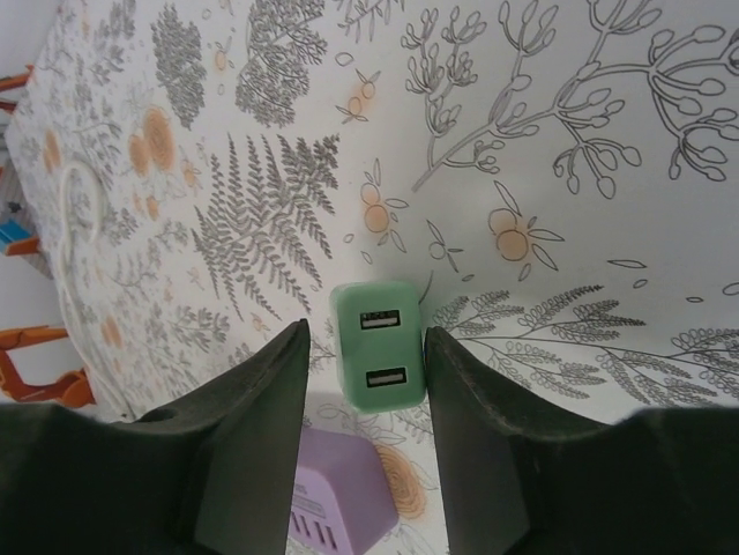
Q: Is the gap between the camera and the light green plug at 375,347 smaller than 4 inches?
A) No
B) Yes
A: A)
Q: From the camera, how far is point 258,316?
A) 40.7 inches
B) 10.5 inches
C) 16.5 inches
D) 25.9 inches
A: B)
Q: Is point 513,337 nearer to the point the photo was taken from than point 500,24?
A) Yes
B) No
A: B)
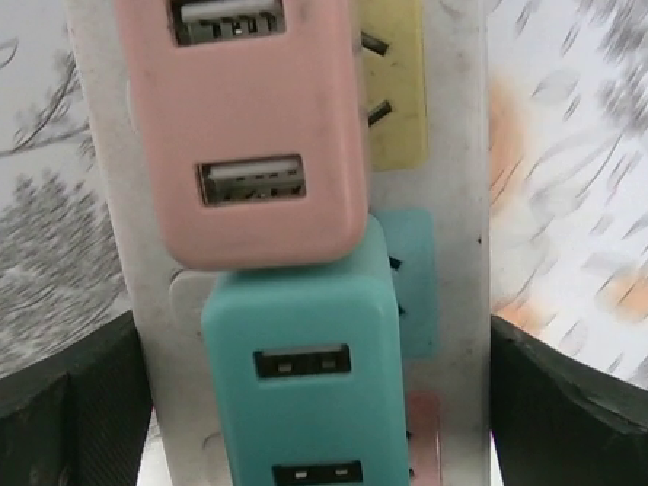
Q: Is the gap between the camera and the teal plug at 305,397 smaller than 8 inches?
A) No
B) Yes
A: B)
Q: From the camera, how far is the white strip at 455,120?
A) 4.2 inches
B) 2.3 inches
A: A)
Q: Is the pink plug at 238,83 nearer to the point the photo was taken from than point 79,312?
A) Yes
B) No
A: A)
